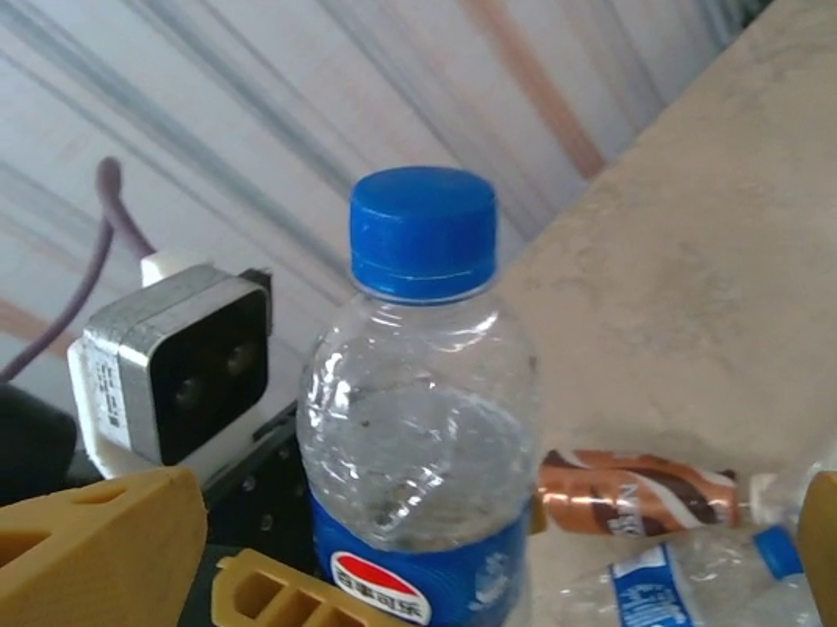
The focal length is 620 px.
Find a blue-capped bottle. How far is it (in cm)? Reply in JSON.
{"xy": [418, 401], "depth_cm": 12.8}
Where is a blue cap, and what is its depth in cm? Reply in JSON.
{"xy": [423, 218], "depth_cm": 11.4}
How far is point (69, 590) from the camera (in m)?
0.067
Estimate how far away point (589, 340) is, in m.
0.570
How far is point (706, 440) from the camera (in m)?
0.457
